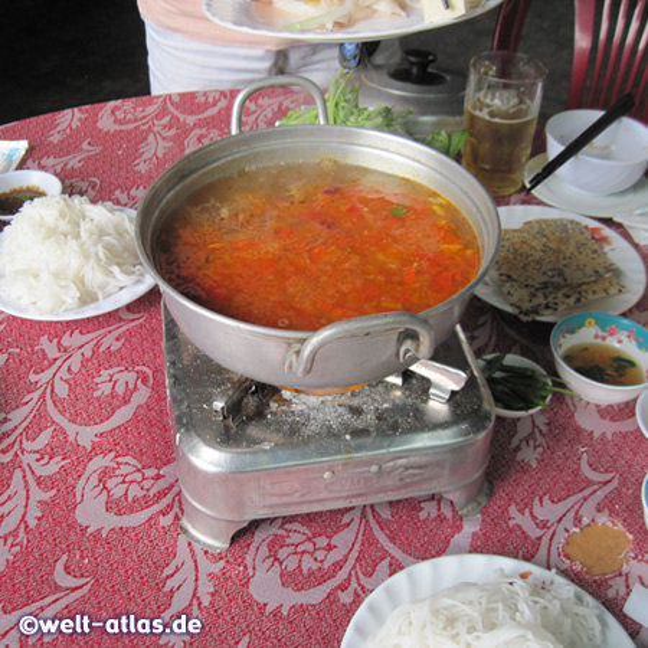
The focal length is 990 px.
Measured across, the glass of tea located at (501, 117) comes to 0.076 m.
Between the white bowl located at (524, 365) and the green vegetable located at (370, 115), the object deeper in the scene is the green vegetable.
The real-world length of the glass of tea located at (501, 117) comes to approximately 0.151 m.
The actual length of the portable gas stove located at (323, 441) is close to 0.237 m.
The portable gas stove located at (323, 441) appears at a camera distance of 0.735 m.
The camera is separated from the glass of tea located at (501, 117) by 1.036 m.
